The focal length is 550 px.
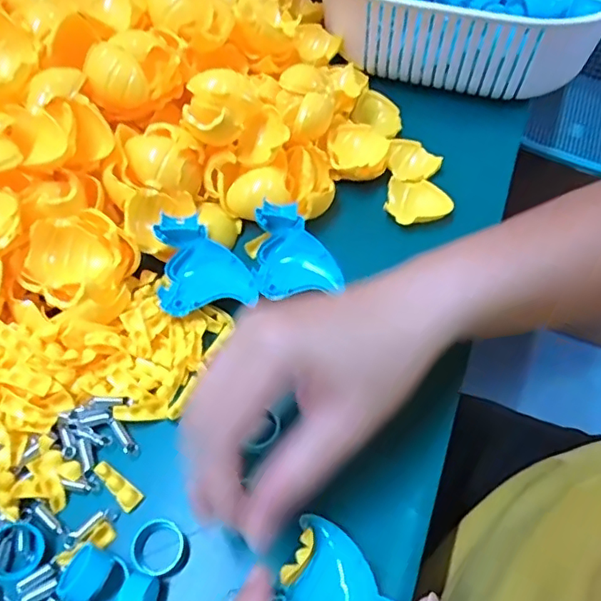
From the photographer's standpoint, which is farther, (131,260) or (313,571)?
(131,260)

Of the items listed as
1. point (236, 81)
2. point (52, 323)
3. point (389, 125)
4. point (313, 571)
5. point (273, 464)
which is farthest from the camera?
point (389, 125)

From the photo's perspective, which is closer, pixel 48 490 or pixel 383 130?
pixel 48 490

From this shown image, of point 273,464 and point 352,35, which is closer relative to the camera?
point 273,464

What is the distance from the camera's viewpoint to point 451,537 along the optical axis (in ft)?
1.327

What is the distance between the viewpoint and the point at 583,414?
0.955 metres

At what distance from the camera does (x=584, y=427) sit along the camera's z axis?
0.946 meters

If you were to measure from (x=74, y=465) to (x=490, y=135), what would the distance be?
366 mm

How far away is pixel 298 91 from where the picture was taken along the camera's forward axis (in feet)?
1.254

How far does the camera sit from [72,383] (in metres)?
0.311

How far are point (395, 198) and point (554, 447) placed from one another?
0.255 m

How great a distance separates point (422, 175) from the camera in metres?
0.396

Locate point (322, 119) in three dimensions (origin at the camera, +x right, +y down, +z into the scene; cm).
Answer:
(1.6, -12.7, 38.7)

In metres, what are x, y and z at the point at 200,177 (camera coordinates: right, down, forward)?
(-0.068, -0.084, 0.374)

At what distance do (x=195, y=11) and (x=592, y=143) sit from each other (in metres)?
0.791

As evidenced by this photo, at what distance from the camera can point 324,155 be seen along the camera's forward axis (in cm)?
38.1

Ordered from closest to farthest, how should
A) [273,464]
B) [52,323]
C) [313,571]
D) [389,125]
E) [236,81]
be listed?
[273,464], [313,571], [52,323], [236,81], [389,125]

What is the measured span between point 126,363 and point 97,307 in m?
0.036

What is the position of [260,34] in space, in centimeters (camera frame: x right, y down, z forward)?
(-2.7, -18.0, 37.2)

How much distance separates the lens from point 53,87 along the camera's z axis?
0.331 m

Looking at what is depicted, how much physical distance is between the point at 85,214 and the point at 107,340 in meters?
0.078

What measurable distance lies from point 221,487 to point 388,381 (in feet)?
0.269

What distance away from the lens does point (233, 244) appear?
379mm
